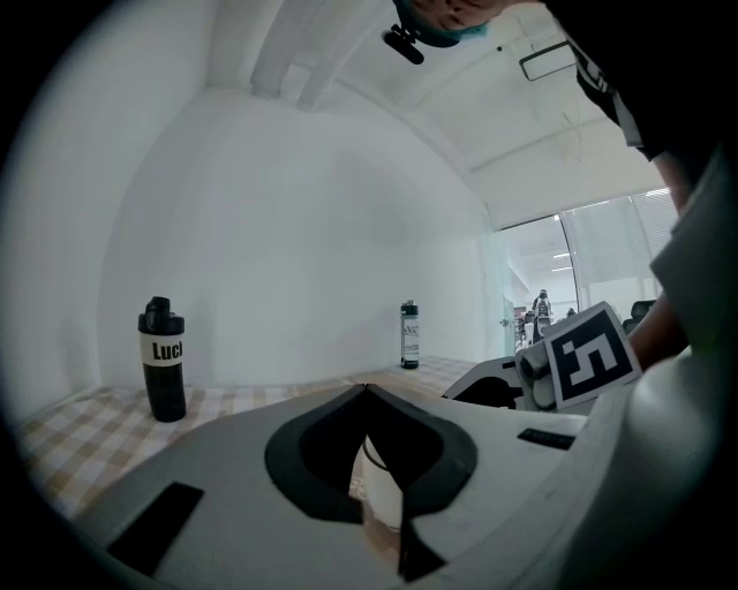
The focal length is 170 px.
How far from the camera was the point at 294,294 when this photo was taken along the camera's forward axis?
0.482 meters

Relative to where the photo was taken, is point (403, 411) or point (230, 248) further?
point (230, 248)

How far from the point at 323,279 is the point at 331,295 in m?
0.058

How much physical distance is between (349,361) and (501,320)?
1.871m

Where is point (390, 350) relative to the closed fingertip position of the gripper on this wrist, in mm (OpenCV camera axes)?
(75, 176, 561)

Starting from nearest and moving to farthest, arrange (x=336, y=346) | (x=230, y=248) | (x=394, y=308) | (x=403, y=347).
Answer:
(x=230, y=248) → (x=336, y=346) → (x=403, y=347) → (x=394, y=308)

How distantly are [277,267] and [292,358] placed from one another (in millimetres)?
264

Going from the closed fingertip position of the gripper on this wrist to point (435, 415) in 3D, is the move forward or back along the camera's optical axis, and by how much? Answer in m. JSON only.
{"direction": "back", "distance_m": 0.049}

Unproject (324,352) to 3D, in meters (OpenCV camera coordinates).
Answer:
(-0.140, 0.182, 0.514)

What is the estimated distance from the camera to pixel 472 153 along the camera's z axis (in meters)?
1.934

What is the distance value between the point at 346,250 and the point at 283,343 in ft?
1.219

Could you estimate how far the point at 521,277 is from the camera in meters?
2.756

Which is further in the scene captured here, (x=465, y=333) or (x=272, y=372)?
(x=465, y=333)

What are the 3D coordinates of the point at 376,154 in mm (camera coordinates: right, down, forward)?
(37, -740, 778)

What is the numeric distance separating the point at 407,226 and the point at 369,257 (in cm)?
32.8

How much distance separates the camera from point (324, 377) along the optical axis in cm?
49.9

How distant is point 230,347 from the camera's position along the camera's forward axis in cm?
36.1

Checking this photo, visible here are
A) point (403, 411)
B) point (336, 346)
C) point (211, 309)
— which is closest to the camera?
point (403, 411)

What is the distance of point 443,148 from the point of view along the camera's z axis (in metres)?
1.749

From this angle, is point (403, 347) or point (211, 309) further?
point (403, 347)

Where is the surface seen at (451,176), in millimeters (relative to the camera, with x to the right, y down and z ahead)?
(779, -1117, 1380)

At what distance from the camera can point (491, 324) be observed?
1461mm

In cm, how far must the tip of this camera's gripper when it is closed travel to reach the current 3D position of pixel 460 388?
12.3

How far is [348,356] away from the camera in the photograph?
560mm

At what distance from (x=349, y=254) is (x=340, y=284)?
119mm

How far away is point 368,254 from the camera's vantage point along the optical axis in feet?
2.172

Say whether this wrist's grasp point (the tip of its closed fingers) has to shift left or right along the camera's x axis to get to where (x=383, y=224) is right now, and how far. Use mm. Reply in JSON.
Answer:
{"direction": "right", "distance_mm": 53}
